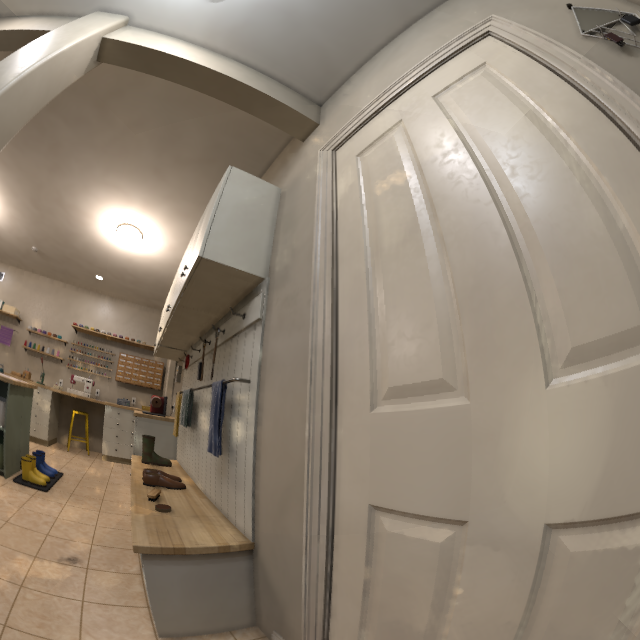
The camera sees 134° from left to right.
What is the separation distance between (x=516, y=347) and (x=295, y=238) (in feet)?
2.996

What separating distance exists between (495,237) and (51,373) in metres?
5.494

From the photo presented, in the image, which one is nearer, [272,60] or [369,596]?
[369,596]

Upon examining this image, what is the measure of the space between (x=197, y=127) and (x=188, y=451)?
2.361 m

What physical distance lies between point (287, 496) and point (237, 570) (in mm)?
482

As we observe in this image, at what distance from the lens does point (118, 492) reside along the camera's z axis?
1.844 metres

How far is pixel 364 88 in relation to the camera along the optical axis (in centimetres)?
96.7

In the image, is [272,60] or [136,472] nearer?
[272,60]

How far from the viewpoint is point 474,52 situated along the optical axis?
0.469 m

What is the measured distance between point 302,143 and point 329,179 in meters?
0.688

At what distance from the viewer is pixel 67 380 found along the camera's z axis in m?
3.097

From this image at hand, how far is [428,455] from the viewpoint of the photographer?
422mm

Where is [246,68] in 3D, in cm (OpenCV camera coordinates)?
(-41.7, -142.5, 104.8)

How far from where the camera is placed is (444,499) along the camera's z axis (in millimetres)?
366

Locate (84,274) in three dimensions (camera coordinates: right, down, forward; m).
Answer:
(-3.742, -0.723, 3.180)

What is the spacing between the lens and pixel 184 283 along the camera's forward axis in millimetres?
1232

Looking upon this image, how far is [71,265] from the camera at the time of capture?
2.906 metres

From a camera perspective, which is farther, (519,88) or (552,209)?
(519,88)

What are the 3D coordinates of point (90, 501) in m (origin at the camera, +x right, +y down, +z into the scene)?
(-1.980, 1.566, 1.388)

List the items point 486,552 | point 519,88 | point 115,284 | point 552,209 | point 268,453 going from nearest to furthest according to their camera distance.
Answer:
point 486,552 → point 552,209 → point 519,88 → point 268,453 → point 115,284

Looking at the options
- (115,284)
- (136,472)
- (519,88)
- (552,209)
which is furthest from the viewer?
(115,284)

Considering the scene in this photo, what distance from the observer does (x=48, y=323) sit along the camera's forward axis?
120.33 inches

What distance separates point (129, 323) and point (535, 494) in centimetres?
534.5
